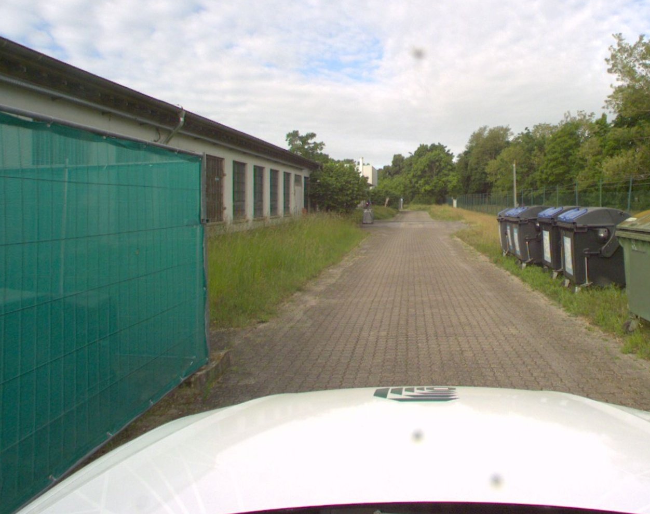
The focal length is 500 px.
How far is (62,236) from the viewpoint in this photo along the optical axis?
9.48 feet

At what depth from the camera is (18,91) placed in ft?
30.7

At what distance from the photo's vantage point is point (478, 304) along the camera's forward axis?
7495 mm

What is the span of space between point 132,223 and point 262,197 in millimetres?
20266

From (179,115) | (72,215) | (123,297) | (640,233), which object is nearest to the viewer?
(72,215)

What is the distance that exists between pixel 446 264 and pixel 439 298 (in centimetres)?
500

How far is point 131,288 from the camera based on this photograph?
3574mm

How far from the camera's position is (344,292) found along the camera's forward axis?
9248 millimetres

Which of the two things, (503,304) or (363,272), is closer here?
(503,304)

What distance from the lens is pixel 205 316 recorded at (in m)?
4.79

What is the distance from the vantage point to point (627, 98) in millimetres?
34653

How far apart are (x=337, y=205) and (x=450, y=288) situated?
22.4 metres

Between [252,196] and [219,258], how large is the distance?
14365mm

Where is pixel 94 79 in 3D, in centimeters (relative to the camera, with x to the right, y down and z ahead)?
(-436, -344, 1035)

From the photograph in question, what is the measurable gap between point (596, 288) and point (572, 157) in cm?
5207

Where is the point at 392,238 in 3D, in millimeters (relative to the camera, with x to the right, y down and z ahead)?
(3389, -897, 23900)

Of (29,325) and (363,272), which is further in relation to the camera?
(363,272)

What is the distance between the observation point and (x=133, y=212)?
11.8 ft

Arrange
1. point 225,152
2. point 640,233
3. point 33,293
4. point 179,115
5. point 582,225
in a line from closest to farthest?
1. point 33,293
2. point 640,233
3. point 582,225
4. point 179,115
5. point 225,152

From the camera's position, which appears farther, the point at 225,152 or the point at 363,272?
the point at 225,152

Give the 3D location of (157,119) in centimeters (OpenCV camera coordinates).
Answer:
(-426, -361, 1385)

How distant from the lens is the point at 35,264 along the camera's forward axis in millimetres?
2725

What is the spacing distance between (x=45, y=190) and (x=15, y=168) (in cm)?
22
